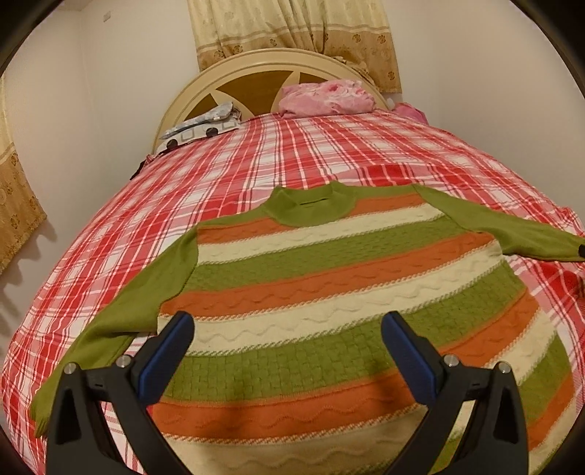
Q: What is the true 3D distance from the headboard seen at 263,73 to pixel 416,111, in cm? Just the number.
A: 113.8
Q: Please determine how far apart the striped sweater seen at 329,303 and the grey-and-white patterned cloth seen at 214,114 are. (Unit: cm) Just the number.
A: 138.1
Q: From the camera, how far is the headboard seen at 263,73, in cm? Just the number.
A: 121.2
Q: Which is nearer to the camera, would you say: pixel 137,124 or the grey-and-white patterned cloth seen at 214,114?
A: grey-and-white patterned cloth seen at 214,114
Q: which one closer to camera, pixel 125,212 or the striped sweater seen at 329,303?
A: striped sweater seen at 329,303
